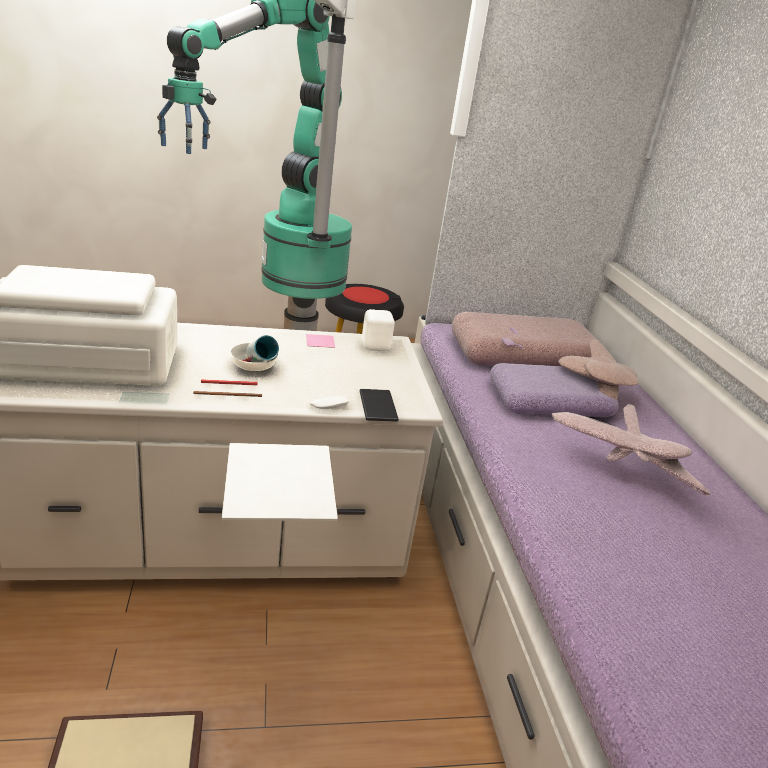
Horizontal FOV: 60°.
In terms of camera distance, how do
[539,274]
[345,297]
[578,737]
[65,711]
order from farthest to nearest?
1. [345,297]
2. [539,274]
3. [65,711]
4. [578,737]

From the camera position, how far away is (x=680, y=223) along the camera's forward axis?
2.65 metres

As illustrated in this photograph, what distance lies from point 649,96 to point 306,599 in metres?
2.43

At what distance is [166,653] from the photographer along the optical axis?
78.51 inches

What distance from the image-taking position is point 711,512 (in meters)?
2.04

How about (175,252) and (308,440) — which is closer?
(308,440)

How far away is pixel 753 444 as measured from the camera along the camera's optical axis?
7.032 feet

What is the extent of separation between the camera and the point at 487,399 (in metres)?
2.50

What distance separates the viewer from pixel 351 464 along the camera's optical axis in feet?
6.69

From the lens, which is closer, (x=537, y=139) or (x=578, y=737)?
(x=578, y=737)

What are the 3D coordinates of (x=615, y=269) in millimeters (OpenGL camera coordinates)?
(1062, 525, -3034)

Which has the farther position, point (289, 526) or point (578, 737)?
point (289, 526)

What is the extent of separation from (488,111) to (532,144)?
242mm

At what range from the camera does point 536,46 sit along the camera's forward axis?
2.61 metres

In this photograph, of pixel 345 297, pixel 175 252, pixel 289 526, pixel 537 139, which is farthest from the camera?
pixel 175 252

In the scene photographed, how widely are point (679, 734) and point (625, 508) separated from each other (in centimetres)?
75.3

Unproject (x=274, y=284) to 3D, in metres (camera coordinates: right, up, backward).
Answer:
(-0.422, 0.384, -2.551)

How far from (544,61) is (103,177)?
2375 millimetres

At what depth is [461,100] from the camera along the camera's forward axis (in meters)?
2.65

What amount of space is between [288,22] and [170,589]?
189.3 centimetres

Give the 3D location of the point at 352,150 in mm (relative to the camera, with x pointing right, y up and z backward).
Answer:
(-177, 1312, -3718)

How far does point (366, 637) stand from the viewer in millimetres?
2144

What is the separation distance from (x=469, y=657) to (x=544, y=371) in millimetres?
1090
